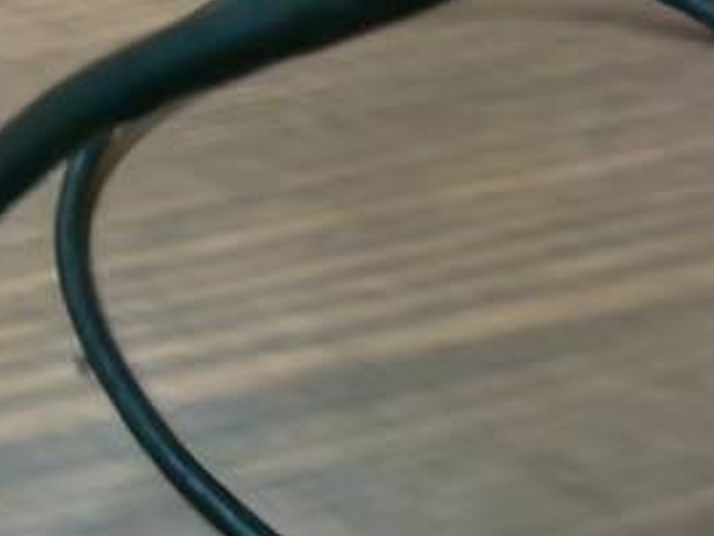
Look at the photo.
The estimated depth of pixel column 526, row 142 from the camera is 5.9in.
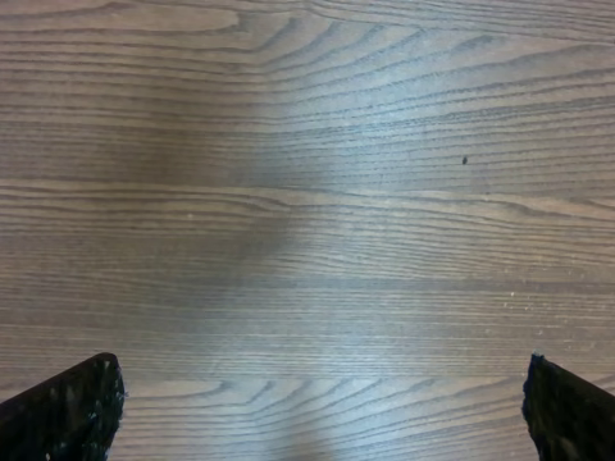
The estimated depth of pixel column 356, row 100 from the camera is 12.2in.
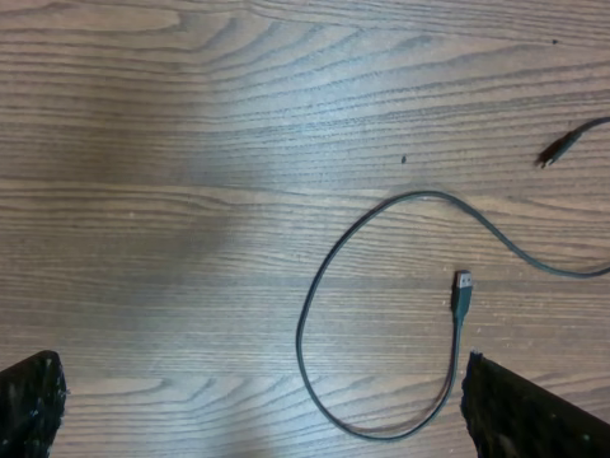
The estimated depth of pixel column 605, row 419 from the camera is 17.0in.
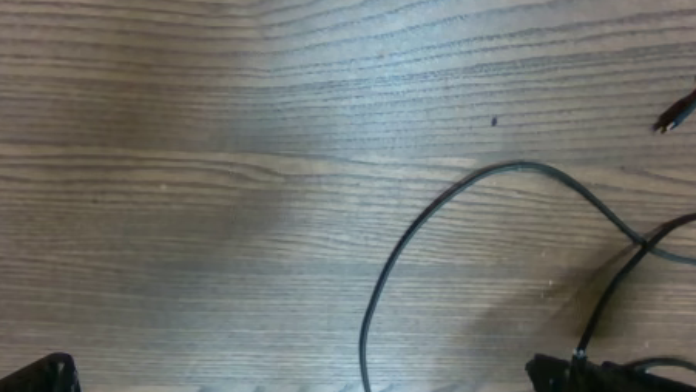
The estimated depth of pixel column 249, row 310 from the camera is 13.2in.
